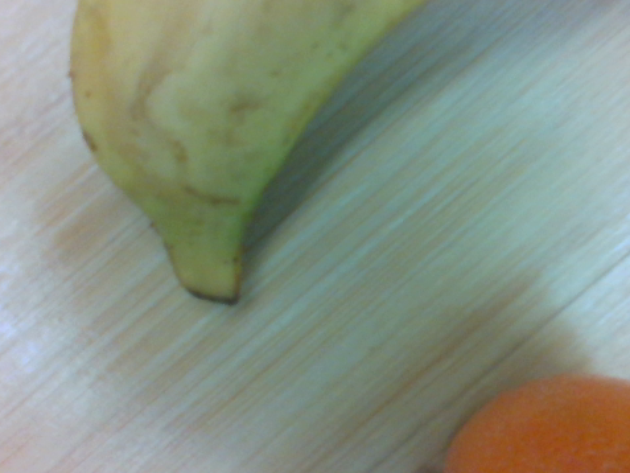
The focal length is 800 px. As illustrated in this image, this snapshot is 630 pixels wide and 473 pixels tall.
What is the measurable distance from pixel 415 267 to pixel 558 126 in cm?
4.4

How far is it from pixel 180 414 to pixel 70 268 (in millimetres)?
40

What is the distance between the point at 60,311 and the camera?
179mm

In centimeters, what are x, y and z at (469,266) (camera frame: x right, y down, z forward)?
(3.4, 0.7, 17.6)

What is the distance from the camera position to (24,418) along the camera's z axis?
7.16 inches

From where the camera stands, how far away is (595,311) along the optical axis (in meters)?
0.179

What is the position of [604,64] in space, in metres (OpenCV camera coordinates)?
(0.062, -0.037, 0.169)

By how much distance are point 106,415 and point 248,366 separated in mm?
33

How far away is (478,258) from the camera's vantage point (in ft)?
0.577

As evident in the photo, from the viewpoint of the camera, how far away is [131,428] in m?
0.183

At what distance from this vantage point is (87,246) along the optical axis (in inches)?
7.02

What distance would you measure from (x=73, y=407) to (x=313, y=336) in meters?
0.055

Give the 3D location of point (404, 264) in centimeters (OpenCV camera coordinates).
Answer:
(2.0, 0.6, 17.5)

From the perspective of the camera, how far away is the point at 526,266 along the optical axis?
0.176 meters

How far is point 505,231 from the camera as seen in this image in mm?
175

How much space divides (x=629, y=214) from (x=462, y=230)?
3.8cm

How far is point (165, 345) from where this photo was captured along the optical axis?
0.591 ft

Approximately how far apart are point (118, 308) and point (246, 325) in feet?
0.092
